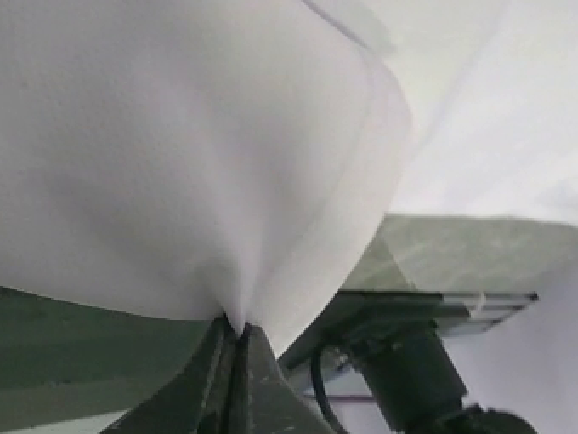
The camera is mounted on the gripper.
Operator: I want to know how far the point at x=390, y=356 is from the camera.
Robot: Somewhere near 46.5 cm.
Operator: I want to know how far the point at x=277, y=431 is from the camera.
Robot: Somewhere near 8.4 cm.
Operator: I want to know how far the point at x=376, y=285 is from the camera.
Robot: Somewhere near 37.5 cm.
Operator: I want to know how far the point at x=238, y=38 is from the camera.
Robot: Somewhere near 13.4 cm.
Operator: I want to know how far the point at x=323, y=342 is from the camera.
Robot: Somewhere near 41.5 cm.
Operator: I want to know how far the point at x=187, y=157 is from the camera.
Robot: Somewhere near 14.6 cm.
